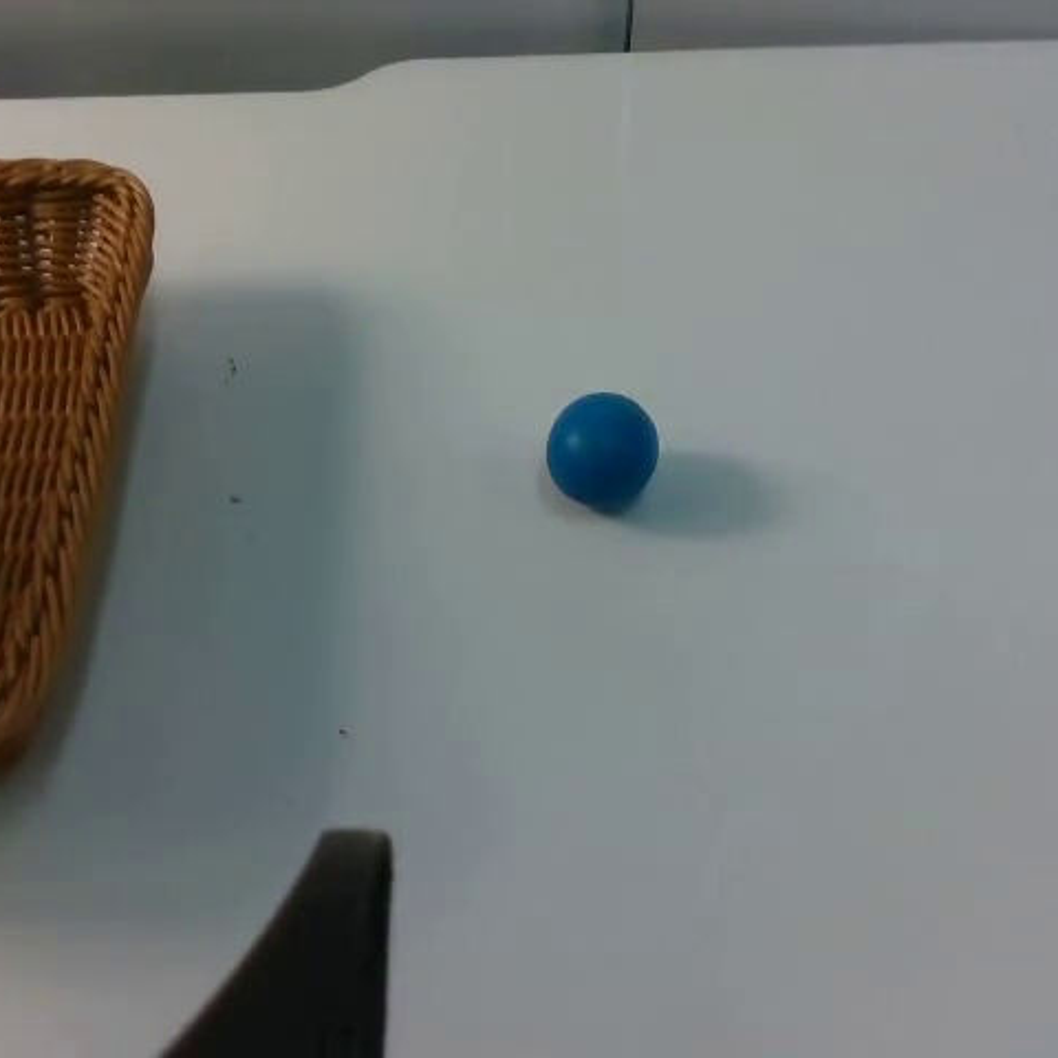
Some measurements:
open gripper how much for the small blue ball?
About 4.0 cm.

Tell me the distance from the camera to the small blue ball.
About 48.5 cm.

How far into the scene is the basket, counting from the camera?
About 44.3 cm.

